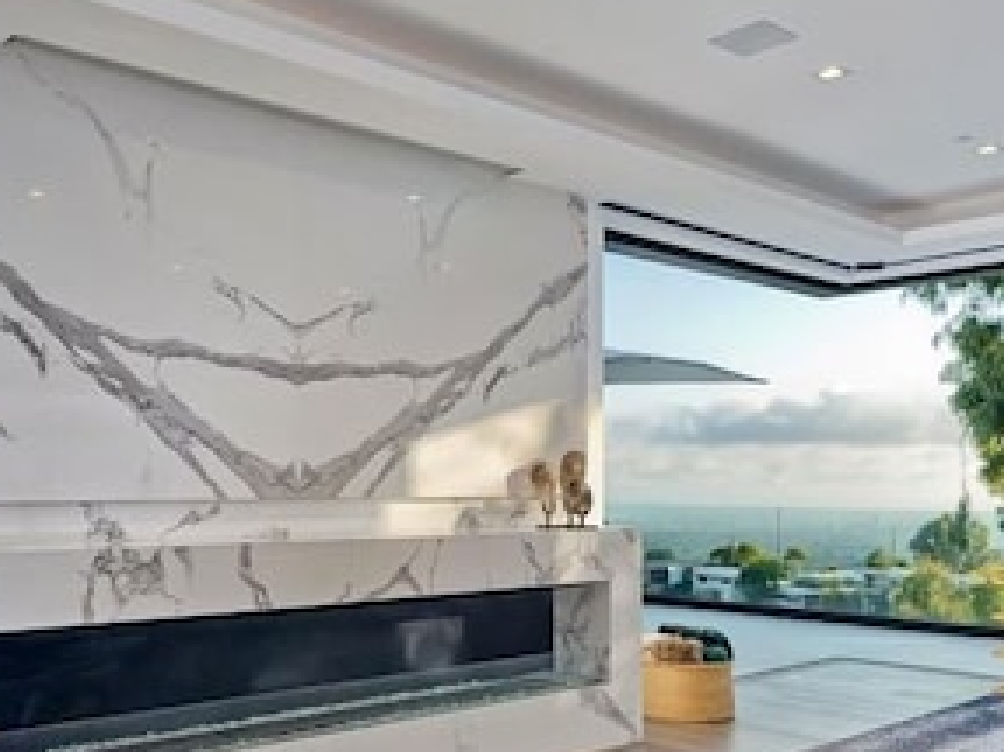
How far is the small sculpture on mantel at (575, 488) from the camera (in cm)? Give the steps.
Edge pixels: (571, 449), (577, 526)
Actual span ≈ 39.2 cm
Span in the image = √((577 − 571)² + (526 − 449)²) = 77 px
Focal length ≈ 1140 px
Depth = focal length × actual span ÷ span in the image = 1140 × 39.2 ÷ 77 = 580.4 cm
